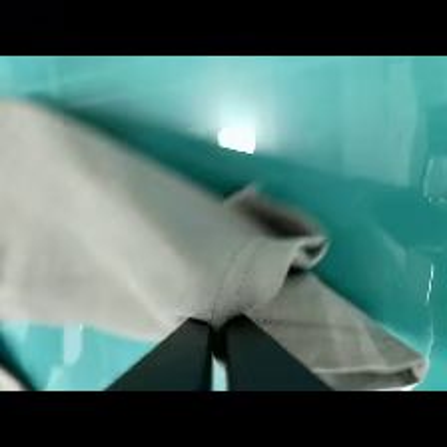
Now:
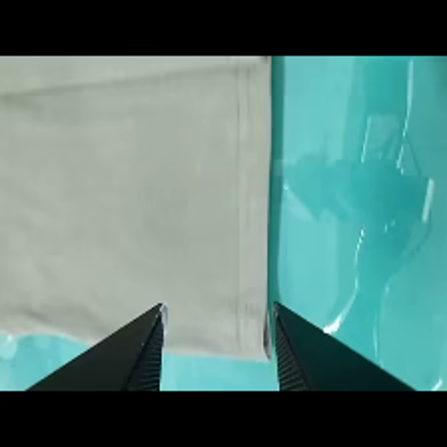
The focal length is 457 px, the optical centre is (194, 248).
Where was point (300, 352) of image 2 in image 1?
on the gripper
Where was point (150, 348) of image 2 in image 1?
on the gripper
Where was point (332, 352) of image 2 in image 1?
on the gripper
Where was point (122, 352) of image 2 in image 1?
on the gripper
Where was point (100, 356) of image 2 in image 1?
on the gripper
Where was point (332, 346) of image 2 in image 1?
on the gripper
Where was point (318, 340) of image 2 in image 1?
on the gripper
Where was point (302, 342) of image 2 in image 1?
on the gripper
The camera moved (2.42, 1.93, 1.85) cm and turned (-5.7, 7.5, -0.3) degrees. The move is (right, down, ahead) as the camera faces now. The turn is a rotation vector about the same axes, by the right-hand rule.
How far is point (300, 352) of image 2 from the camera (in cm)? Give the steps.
In image 1: it moves with the camera, so can't triangulate
Depth by eye: about 13.8 cm
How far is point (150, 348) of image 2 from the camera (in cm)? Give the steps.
In image 1: it moves with the camera, so can't triangulate
Depth by eye: about 14.0 cm
